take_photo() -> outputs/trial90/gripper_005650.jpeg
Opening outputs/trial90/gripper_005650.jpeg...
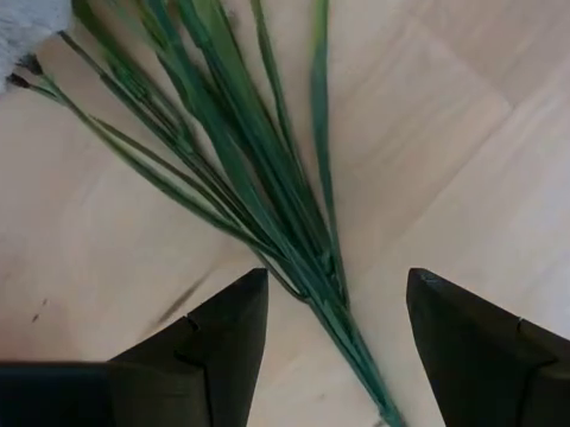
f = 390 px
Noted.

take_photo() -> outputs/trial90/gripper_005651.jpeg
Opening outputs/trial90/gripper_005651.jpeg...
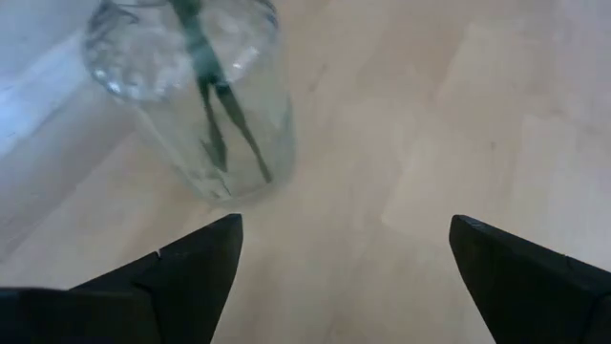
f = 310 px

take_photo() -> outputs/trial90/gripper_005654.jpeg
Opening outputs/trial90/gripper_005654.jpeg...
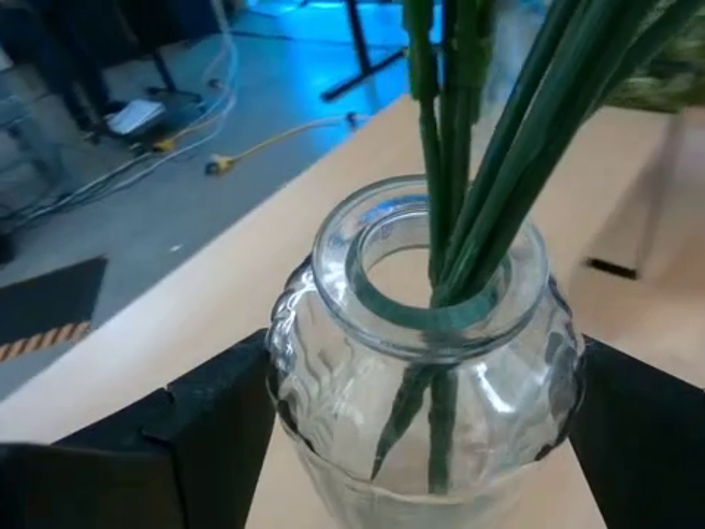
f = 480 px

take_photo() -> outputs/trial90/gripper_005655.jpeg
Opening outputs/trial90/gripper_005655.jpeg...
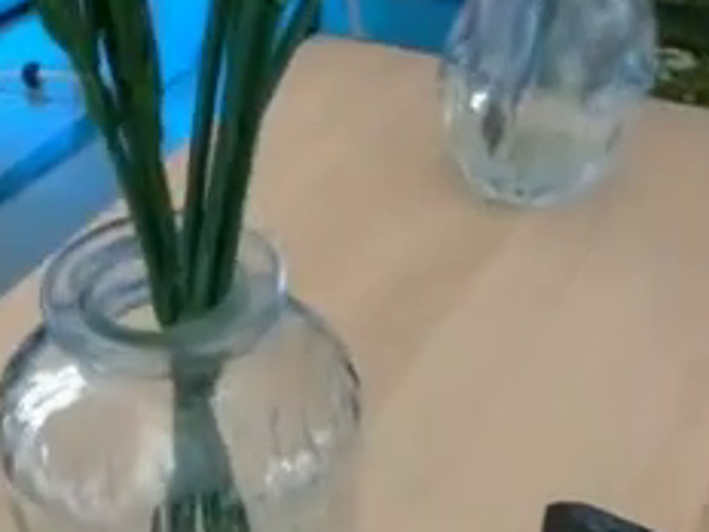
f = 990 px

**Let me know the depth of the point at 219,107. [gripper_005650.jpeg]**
12.5 cm

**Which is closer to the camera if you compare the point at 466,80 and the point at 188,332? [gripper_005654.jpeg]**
the point at 466,80

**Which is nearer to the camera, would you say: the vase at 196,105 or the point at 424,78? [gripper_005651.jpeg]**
the vase at 196,105

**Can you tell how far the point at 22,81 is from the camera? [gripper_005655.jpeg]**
287.3 cm

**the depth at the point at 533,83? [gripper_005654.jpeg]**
6.1 cm

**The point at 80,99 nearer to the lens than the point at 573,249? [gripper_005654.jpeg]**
nope

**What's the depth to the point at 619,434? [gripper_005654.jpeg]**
7.7 cm

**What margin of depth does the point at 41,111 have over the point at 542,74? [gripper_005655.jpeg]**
242.9 cm

